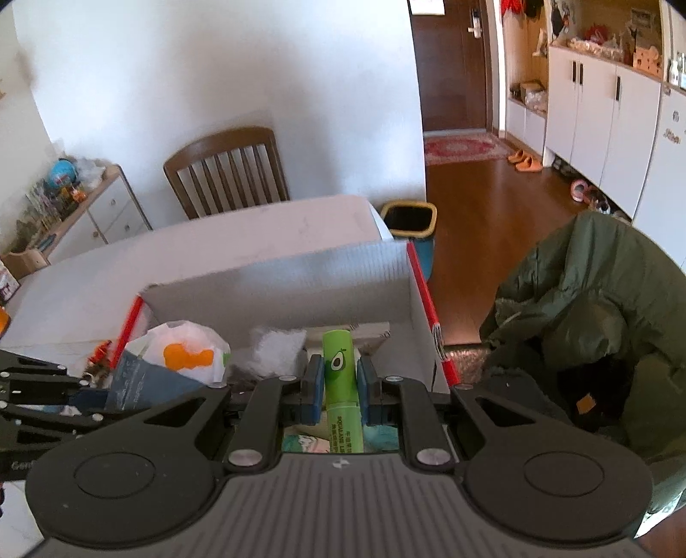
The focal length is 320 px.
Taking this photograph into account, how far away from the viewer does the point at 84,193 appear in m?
0.97

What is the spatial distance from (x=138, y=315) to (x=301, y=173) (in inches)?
42.91

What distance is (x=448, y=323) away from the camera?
1.24m

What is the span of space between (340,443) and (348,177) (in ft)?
4.16

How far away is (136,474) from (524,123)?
287.7cm

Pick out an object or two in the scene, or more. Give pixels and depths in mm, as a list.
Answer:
- box (326, 279): 295 mm
- green lip-balm tube (340, 364): 134 mm
- wooden chair (227, 171): 1127 mm
- green jacket (600, 308): 368 mm
- bin (410, 221): 1318 mm

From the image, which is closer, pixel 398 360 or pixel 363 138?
pixel 398 360

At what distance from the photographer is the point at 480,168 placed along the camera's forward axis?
2082mm

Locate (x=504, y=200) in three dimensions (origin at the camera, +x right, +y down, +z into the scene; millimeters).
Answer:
(1029, -541, 1773)

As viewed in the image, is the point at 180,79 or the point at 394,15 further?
the point at 180,79

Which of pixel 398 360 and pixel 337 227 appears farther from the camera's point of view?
pixel 337 227

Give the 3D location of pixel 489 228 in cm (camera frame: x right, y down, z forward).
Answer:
(82.1, -32.2, 161.2)

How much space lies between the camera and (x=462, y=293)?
1340 millimetres

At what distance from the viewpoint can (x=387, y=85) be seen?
39.57 inches

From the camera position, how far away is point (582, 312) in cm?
40.6

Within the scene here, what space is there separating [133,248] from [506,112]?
293.4 centimetres

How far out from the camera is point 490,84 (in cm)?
221.6

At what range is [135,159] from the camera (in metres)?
1.11
